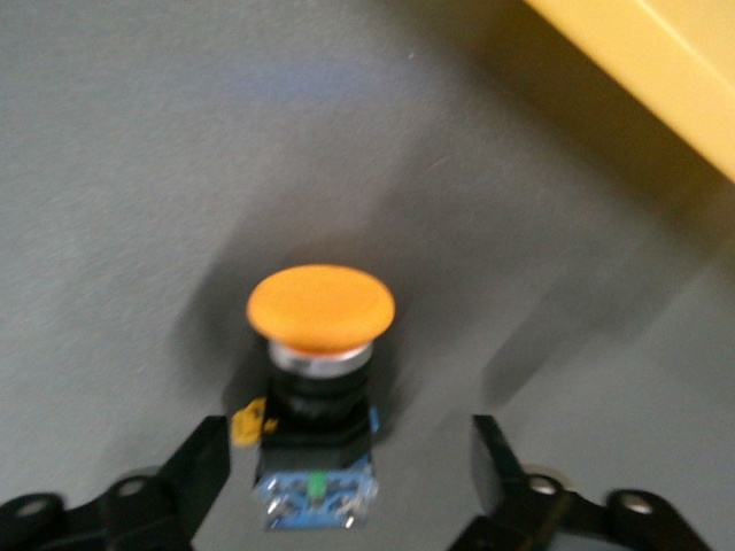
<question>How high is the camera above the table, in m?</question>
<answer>0.131 m</answer>
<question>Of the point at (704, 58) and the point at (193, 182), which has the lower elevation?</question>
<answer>The point at (193, 182)</answer>
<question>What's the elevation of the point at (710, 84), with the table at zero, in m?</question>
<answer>0.032 m</answer>
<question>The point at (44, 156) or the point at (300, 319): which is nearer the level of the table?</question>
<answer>The point at (44, 156)</answer>
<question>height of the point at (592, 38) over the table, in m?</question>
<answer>0.032 m</answer>
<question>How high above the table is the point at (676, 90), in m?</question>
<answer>0.032 m</answer>
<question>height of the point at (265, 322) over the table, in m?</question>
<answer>0.025 m</answer>
